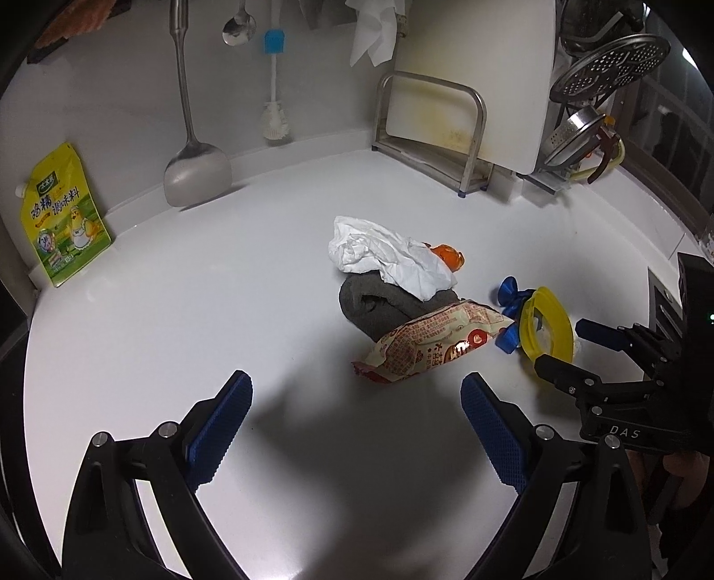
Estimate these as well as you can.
nearer the camera, the crumpled white tissue at <388, 256> or the ladle at <196, 169>:
The crumpled white tissue.
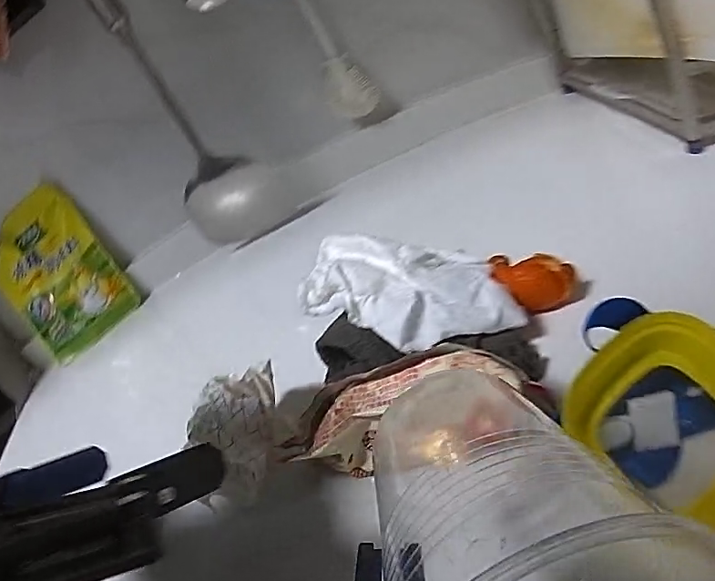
nearer the camera, the surface at <307, 86> or the yellow-rimmed lid at <683, 416>:
The yellow-rimmed lid at <683, 416>.
